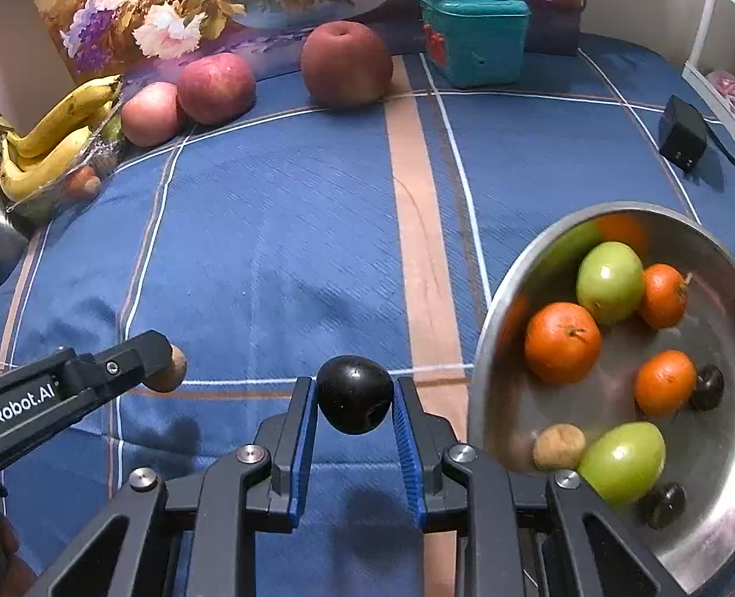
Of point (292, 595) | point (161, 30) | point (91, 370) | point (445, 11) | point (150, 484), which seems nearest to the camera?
point (150, 484)

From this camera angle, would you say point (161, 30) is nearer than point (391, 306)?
No

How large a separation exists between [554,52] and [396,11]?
17.7 centimetres

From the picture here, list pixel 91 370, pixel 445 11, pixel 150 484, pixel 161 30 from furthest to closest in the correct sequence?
pixel 161 30 > pixel 445 11 > pixel 91 370 > pixel 150 484

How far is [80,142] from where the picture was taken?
0.244 meters

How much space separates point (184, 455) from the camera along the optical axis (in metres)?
0.171

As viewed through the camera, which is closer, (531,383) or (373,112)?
(531,383)

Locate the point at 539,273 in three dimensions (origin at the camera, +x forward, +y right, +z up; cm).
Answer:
(16.1, 8.6, 1.2)

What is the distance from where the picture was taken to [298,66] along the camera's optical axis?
12.09 inches

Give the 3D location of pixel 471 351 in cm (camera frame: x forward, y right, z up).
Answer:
(17.5, 5.3, -2.7)

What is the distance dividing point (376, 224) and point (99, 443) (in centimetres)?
24.1

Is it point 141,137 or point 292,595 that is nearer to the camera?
point 292,595

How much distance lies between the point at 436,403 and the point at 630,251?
13.1 centimetres

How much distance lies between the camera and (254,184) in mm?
244

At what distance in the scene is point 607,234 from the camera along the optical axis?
0.167 m

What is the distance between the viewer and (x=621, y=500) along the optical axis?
107 mm

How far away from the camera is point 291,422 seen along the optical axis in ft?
0.301

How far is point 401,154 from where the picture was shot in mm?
234

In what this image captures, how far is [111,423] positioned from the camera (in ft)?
0.600

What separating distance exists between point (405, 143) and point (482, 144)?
5.6cm

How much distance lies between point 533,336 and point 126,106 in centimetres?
39.7

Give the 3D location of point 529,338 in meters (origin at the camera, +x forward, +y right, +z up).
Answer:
(0.154, 0.077, -0.019)

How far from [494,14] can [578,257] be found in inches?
7.74
